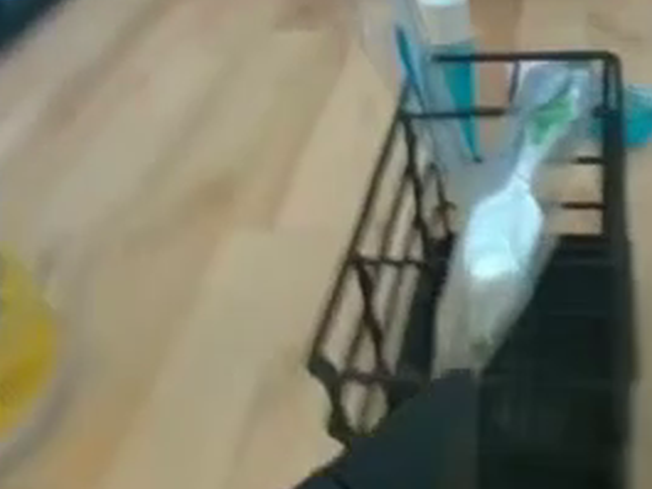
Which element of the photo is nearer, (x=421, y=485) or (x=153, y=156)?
(x=421, y=485)

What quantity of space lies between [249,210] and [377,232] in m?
0.069

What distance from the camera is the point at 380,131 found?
1.462 ft

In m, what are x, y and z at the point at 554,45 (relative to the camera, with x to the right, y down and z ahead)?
(0.143, -0.126, 0.487)

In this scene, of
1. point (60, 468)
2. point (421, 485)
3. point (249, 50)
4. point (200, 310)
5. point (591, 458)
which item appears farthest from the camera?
point (249, 50)

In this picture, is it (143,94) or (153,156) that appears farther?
(143,94)

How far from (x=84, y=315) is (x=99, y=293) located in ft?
0.045

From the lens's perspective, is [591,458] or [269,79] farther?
[269,79]

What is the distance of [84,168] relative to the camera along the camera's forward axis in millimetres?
471

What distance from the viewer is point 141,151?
0.474 metres

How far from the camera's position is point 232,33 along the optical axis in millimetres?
580

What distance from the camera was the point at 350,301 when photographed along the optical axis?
0.345m

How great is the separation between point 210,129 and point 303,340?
18.9cm

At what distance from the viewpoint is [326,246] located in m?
0.375

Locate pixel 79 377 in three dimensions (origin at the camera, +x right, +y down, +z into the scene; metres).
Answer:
(-0.094, 0.053, 0.345)

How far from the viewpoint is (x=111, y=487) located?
0.297 m

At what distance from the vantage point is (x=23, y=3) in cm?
63.9

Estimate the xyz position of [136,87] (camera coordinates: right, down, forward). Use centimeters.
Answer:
(-11.3, -9.8, 53.8)

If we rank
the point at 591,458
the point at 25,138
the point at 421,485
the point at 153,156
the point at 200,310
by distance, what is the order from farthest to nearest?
the point at 25,138
the point at 153,156
the point at 200,310
the point at 591,458
the point at 421,485

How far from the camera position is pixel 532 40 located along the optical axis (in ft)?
1.632

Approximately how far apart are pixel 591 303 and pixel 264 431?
131mm

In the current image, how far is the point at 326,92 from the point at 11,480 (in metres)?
0.274
